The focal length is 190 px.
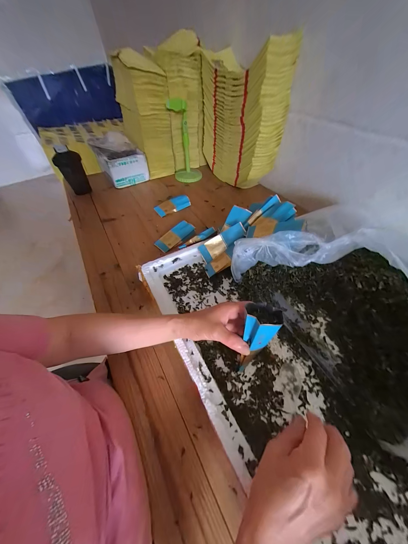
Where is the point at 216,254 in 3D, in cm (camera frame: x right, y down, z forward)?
(3.4, -4.7, 50.0)

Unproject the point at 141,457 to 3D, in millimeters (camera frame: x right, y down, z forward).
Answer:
(-93, 277, 285)

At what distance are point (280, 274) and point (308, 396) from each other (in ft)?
0.781

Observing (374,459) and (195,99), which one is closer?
(374,459)

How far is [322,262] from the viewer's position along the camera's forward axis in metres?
0.350

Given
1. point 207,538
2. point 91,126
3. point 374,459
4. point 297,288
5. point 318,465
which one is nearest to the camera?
point 318,465

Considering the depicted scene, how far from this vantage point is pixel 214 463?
0.278m

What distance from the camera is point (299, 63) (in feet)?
1.728

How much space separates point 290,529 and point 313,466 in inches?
2.15

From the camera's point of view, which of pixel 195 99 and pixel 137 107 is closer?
pixel 137 107

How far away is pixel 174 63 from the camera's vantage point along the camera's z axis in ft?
2.088

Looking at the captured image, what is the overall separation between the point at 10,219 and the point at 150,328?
237.0 cm

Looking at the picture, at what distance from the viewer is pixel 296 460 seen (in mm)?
195

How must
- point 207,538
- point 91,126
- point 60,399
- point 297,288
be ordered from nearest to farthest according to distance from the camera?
point 60,399 < point 207,538 < point 297,288 < point 91,126

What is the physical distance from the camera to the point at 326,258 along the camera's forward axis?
13.92 inches

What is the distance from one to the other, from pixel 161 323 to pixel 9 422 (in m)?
0.186

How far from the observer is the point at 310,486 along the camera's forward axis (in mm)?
178

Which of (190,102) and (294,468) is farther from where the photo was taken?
(190,102)

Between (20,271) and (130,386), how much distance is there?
186.5cm

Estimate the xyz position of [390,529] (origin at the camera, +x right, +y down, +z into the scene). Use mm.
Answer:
(220, 303, 224)

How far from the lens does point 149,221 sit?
2.142 ft

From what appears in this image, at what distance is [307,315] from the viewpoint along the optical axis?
403mm

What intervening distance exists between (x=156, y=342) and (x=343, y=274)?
1.303 feet
